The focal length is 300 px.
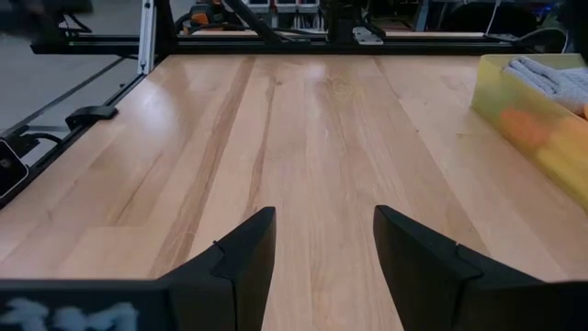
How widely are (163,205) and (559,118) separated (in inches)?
14.97

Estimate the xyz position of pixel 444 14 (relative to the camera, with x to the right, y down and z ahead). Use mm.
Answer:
(1209, -1249, 2410)

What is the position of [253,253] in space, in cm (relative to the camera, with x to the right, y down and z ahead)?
(-1.0, 2.0, 7.0)

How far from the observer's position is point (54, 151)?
0.33 m

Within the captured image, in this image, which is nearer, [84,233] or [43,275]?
[43,275]

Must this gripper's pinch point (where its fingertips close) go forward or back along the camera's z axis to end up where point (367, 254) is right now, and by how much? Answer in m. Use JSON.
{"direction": "forward", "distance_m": 0.121}

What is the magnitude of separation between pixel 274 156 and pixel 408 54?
427 mm

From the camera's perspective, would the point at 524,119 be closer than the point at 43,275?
No

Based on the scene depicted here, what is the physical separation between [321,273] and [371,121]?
0.24 metres

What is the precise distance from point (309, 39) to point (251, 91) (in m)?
0.23

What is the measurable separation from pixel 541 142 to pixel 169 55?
61.7 centimetres

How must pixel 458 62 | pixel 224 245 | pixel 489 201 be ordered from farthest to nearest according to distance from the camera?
pixel 458 62
pixel 489 201
pixel 224 245

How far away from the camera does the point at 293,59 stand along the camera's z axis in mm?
578

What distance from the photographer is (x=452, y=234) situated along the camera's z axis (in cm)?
24.5

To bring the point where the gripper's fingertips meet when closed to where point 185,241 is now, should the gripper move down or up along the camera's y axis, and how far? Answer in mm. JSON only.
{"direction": "down", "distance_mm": 40}

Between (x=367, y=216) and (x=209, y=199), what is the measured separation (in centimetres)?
14.5

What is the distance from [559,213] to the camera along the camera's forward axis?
0.26m

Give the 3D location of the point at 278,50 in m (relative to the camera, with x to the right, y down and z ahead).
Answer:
(-0.034, -0.237, 0.600)

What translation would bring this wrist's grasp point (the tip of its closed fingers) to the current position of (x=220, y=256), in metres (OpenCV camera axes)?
(-0.027, 0.001, -0.042)

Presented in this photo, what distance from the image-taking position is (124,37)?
1.970ft

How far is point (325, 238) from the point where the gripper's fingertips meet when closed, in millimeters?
139

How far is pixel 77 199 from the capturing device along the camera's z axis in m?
0.28

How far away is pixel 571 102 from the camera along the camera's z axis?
0.30m

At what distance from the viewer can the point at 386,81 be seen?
0.50 meters

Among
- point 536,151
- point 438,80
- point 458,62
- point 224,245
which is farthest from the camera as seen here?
point 458,62

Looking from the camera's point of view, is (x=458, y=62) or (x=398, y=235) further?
(x=458, y=62)

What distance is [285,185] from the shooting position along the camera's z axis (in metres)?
0.29
